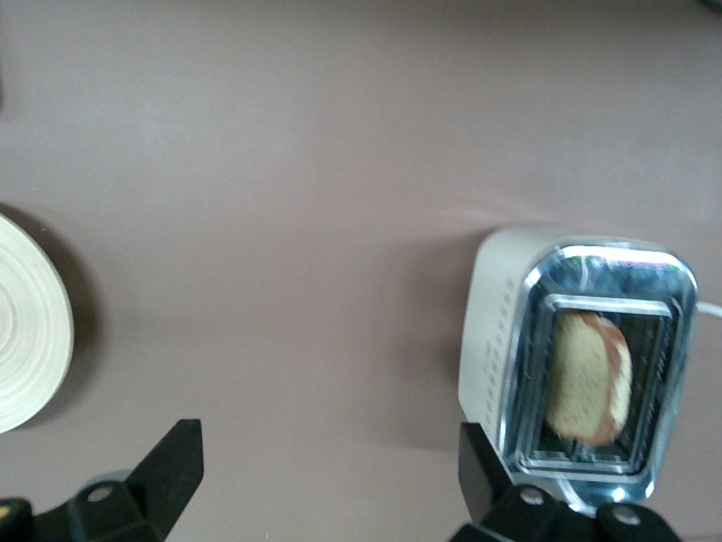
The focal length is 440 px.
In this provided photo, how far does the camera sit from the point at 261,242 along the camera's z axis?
1.754 ft

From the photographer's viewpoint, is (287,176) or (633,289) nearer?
(633,289)

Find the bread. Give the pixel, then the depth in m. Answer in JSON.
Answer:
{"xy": [587, 376], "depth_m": 0.356}

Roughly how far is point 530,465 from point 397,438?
21.7 centimetres

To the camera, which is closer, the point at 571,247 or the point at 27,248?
the point at 571,247

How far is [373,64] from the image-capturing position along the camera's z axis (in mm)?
503

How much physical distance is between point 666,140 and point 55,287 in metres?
0.741

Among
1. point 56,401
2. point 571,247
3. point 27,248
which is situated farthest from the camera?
point 56,401

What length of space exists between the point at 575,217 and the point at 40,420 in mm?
737

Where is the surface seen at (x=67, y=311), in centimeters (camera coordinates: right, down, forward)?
(-34.7, 4.5, 50.5)

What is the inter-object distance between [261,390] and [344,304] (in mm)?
158

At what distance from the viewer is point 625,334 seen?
411 millimetres

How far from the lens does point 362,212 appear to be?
0.530 meters

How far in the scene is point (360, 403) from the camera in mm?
570

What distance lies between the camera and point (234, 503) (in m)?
0.592

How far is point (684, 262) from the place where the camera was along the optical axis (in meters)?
0.364

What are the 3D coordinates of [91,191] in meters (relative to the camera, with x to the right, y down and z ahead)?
(-0.329, -0.099, 0.524)

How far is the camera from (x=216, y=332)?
0.553 m
